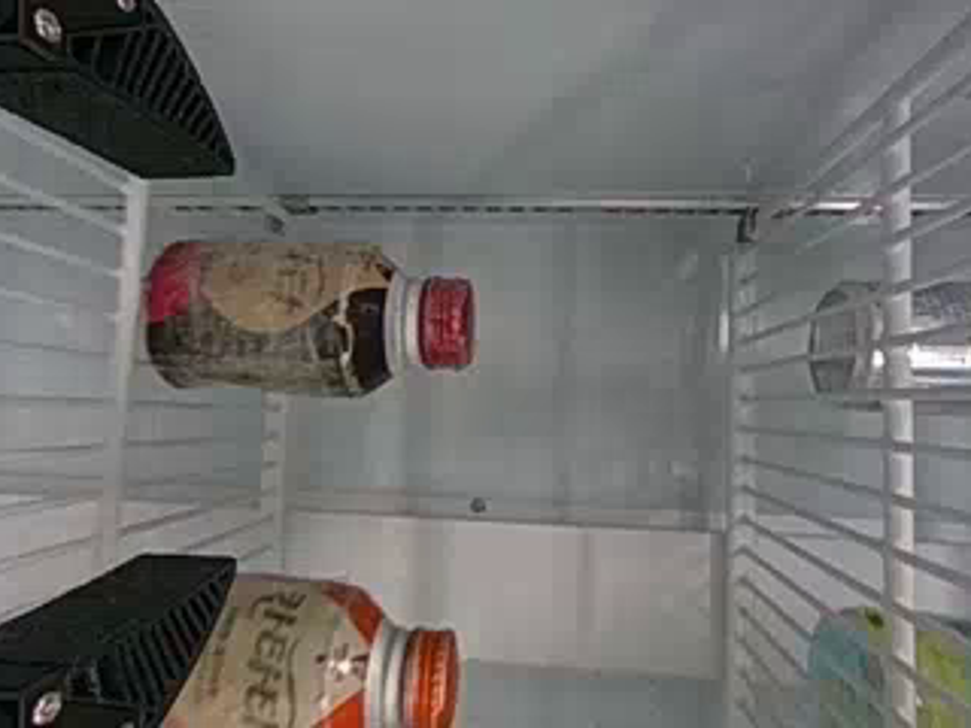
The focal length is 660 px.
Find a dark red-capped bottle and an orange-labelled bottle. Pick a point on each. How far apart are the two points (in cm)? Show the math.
Dark red-capped bottle: pixel (271, 316), depth ≈ 24.8 cm
Orange-labelled bottle: pixel (286, 656), depth ≈ 24.1 cm
Gap in the image plane ≈ 12.6 cm
Depth gap = 24.8 − 24.1 = 0.7 cm
Straight-line distance = √(gap in the image plane² + depth gap²) = √(12.6² + 0.7²) = 12.6 cm
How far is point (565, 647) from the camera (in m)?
0.390
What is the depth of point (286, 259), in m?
0.256
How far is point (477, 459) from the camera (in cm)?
41.8
